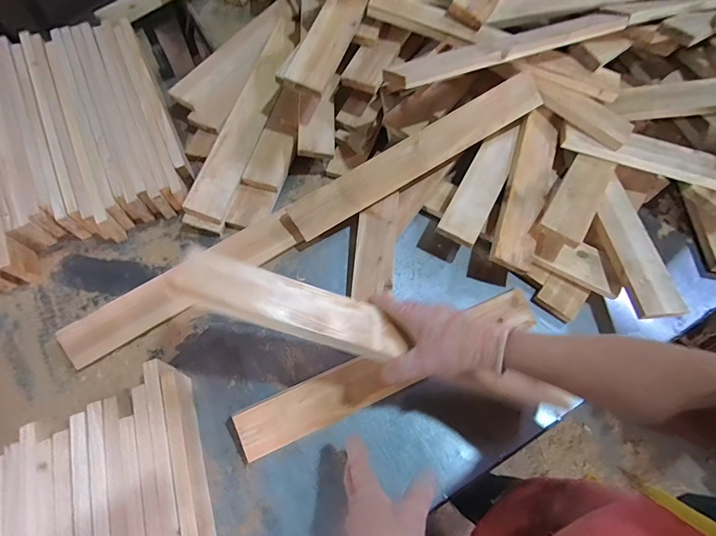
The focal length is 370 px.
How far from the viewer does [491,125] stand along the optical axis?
685 mm

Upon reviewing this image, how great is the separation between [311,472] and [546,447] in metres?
1.080

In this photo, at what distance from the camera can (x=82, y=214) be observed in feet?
2.063

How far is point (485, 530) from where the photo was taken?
0.709 metres

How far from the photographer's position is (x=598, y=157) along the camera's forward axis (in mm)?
701

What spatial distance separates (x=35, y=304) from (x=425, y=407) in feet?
2.215

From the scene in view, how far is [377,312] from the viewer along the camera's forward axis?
467 millimetres

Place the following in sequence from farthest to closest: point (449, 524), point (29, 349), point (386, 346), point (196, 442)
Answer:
point (449, 524) > point (29, 349) > point (196, 442) > point (386, 346)

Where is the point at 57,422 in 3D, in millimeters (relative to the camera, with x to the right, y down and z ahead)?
(-437, 224, 535)

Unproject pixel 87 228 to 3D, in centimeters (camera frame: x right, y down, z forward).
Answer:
(-48.4, -7.0, 65.8)

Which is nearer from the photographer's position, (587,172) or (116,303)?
(116,303)

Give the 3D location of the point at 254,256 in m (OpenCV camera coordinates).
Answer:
(-0.187, -0.020, 0.663)

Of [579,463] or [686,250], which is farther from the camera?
[579,463]

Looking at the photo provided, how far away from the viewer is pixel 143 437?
0.481 m

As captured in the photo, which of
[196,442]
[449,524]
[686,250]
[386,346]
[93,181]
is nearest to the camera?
[386,346]

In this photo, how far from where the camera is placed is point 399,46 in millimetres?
743

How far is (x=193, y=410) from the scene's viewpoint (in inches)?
21.54

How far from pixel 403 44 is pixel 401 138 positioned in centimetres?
21.8

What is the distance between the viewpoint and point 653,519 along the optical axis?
233 millimetres

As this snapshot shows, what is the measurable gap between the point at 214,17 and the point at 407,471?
115.0 centimetres

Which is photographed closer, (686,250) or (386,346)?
(386,346)

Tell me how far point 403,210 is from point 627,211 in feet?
1.342

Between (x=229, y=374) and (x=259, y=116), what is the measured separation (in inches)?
20.08
